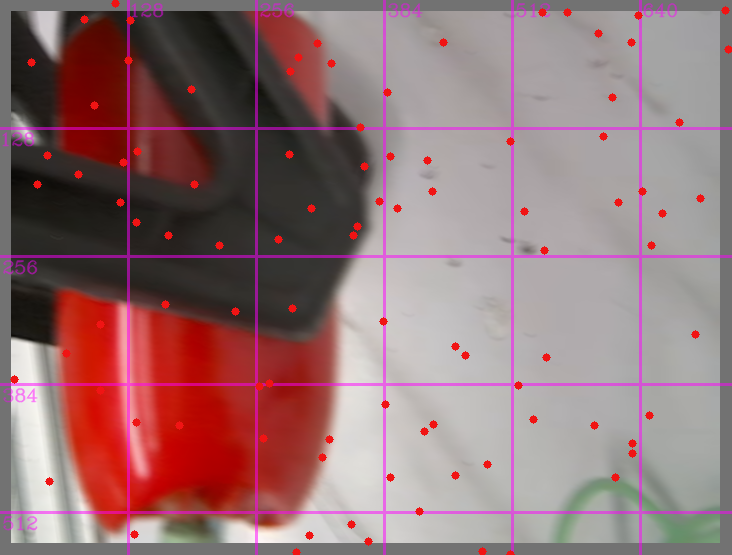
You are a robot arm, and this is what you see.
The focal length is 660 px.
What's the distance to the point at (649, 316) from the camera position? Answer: It's 9.5 inches away.
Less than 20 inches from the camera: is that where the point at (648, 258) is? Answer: yes
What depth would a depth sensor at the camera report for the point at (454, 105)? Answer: Estimated at 9.7 inches.
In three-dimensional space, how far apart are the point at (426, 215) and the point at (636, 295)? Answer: Estimated: 2.7 inches.
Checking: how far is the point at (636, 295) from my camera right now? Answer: About 9.5 inches.
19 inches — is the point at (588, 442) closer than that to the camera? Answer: yes
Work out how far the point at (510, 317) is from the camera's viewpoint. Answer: 9.8 inches, roughly.
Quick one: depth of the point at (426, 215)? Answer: Around 9.9 inches.
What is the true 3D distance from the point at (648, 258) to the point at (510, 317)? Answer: ~1.7 inches
